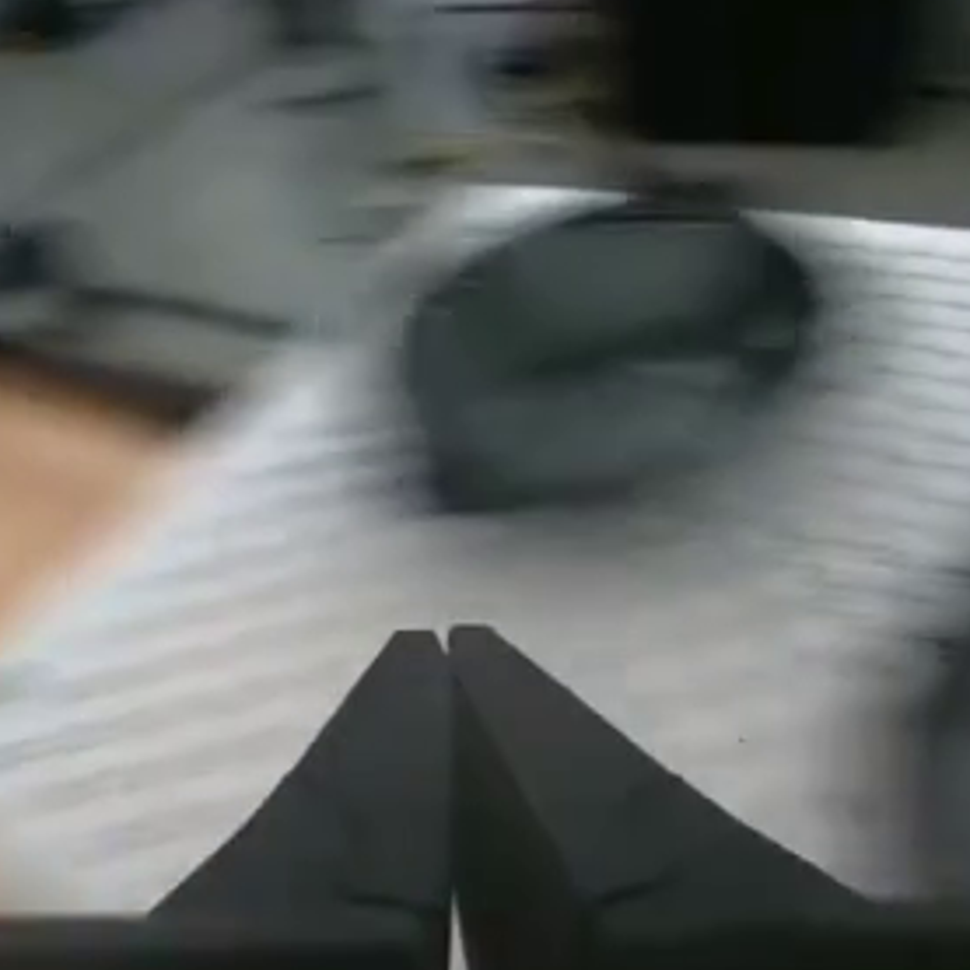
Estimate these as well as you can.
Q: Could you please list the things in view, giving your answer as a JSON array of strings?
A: ["dark gripper fingers", "dark rounded object", "white striped or ridged surface", "orange-tan surface", "black object in the background"]
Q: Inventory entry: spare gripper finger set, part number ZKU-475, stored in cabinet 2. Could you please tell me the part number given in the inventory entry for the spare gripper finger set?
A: The part number given is ZKU-475.
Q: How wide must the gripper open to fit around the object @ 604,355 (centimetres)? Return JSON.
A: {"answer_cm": 7.8}
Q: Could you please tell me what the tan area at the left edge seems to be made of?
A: Possibly wood, though it's blurry.
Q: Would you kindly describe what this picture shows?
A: A blurry view past two closed dark gripper fingers shows a dark, rounded object resting on a white surface with faint stripes or ridges, with a cluttered grey area behind it.
